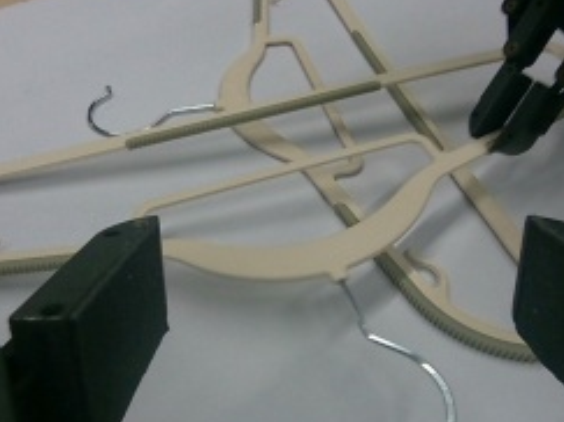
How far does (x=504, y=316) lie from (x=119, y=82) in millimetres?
275

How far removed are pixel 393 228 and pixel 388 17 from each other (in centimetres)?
26.6

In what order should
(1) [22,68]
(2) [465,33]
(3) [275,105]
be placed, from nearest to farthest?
(3) [275,105], (1) [22,68], (2) [465,33]

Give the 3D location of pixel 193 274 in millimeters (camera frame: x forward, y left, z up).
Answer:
(236, 41, -30)

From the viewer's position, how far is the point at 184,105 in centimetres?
32.7

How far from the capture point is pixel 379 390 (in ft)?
0.659

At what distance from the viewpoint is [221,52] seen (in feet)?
1.226

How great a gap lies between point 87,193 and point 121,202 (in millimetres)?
21

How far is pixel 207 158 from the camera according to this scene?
292mm

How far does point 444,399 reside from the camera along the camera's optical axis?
19.9 centimetres

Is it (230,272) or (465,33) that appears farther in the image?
(465,33)

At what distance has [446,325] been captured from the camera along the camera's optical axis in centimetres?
21.8

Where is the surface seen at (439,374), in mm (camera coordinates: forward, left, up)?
(206, -66, -68)

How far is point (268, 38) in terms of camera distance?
386 mm

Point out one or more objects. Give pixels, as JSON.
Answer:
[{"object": "silver wire hook", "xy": [451, 413]}, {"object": "cream plastic hanger", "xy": [298, 251]}]

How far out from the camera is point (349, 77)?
1.170 feet

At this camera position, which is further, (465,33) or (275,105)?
(465,33)

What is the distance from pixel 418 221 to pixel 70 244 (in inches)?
6.91
